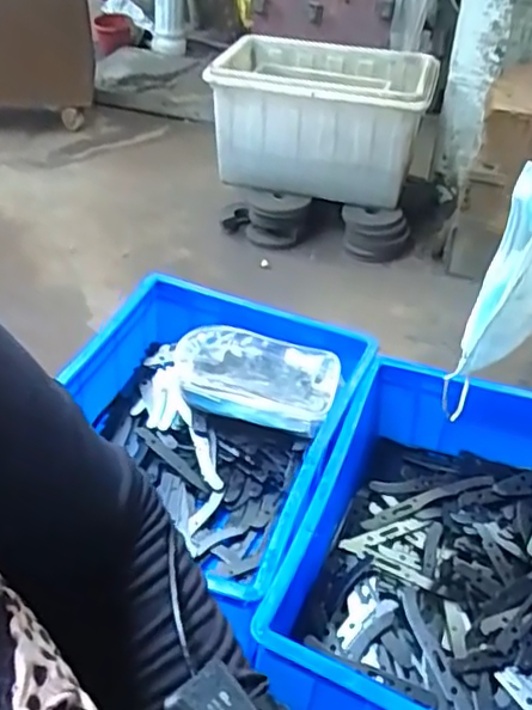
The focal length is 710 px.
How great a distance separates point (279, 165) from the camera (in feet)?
7.44

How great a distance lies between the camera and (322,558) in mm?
704

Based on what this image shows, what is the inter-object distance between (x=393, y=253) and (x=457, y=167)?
36.4 centimetres

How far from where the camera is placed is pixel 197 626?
1.109 ft

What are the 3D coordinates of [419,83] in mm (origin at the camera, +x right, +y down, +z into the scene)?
(444, -785, 2082)

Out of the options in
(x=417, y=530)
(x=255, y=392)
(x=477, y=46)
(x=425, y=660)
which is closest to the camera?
(x=425, y=660)

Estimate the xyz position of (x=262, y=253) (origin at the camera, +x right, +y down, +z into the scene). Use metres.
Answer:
(-0.011, -0.330, 2.348)

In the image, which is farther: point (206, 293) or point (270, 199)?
point (270, 199)

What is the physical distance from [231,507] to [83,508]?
489mm

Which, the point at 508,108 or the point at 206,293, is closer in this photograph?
the point at 206,293

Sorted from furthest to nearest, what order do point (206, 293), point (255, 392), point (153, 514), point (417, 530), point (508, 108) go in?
point (508, 108) → point (206, 293) → point (255, 392) → point (417, 530) → point (153, 514)

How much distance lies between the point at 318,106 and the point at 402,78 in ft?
0.97

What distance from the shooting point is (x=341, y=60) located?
7.599ft

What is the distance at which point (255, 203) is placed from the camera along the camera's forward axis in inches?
93.24

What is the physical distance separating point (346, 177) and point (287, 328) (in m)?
1.41

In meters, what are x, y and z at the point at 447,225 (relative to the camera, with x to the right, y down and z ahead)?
(0.572, -0.406, 2.236)

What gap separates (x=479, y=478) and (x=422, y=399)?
11.0 centimetres

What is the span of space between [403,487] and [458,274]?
156.5cm

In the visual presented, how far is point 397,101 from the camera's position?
2.06m

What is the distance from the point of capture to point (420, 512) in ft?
2.44

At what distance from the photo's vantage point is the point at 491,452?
803 mm

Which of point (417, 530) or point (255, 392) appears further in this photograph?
point (255, 392)

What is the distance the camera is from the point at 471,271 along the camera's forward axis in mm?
2188
